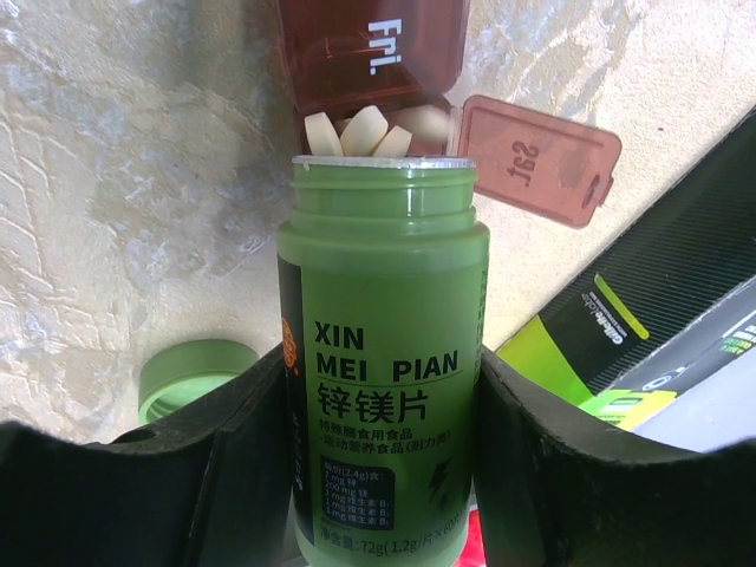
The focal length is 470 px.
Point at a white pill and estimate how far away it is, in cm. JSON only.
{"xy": [366, 129], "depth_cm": 10.6}
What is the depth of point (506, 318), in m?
0.248
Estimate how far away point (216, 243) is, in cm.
15.0
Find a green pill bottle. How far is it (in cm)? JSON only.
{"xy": [384, 242], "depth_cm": 8.6}
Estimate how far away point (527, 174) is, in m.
0.119
